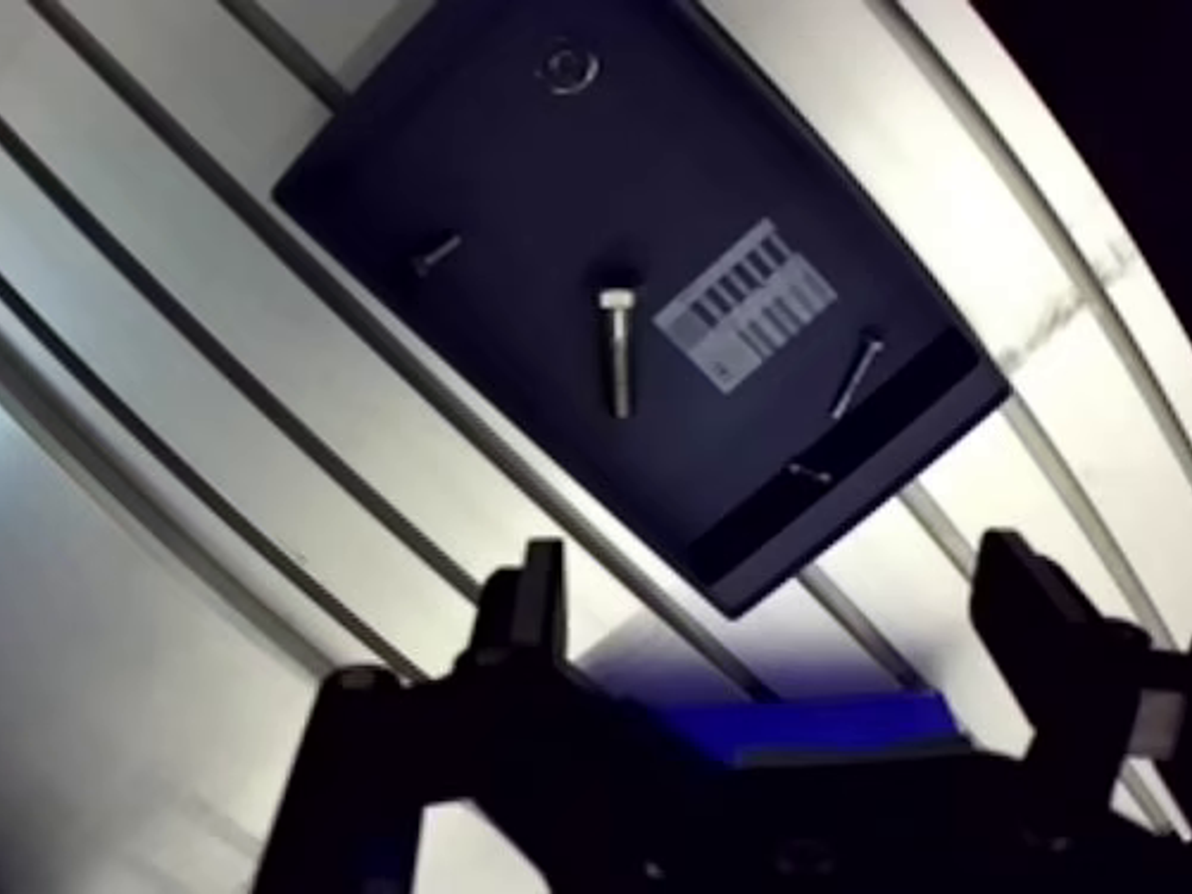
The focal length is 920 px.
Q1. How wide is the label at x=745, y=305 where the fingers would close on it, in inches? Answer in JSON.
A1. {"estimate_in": 2}

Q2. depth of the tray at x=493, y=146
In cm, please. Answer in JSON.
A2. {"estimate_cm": 27}

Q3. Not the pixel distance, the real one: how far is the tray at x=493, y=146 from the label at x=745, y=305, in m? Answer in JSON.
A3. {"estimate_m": 0.10}

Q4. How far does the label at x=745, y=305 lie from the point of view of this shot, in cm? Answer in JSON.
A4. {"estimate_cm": 29}

